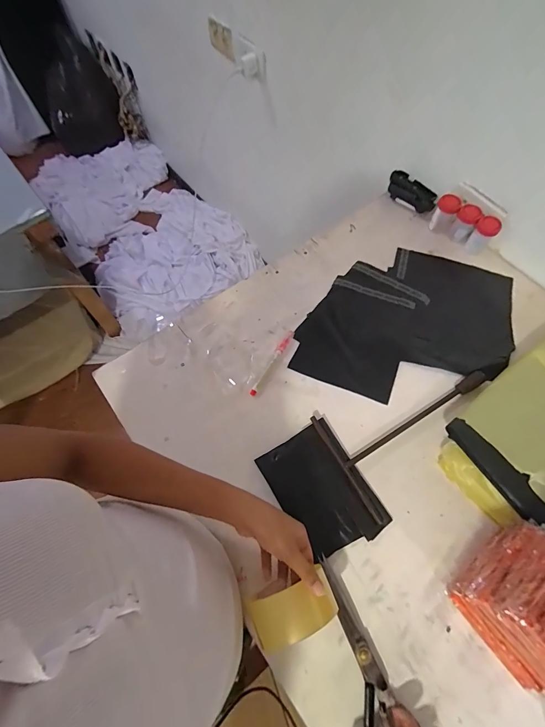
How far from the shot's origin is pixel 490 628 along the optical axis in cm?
42.6

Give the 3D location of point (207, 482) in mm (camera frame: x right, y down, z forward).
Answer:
(-77, 141, 395)

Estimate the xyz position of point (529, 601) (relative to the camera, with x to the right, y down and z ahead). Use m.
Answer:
(0.257, 0.238, 0.333)

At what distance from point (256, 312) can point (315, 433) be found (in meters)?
0.260

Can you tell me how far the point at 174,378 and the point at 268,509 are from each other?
0.294 metres

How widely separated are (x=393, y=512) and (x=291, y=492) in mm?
154

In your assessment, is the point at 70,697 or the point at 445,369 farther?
the point at 445,369

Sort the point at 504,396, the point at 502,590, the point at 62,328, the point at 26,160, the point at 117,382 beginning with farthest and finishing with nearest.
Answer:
the point at 26,160 > the point at 62,328 > the point at 117,382 > the point at 504,396 > the point at 502,590

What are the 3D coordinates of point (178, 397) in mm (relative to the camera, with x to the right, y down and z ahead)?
(-163, 59, 574)

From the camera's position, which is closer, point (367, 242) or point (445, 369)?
point (445, 369)

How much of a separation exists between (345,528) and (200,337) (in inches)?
15.72

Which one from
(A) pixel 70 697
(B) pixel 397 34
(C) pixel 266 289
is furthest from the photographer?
(B) pixel 397 34

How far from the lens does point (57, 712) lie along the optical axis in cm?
16.2

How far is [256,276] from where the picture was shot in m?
0.683

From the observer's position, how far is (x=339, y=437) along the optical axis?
543 mm

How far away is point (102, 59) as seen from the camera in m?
1.701

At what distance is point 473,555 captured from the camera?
46.8 centimetres

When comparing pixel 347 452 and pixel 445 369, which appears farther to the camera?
pixel 445 369

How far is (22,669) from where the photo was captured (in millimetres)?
153

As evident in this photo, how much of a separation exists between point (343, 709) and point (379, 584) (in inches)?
5.68

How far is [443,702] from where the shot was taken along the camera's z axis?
418 mm

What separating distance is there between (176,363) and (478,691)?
623mm

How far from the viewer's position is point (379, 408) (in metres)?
0.570
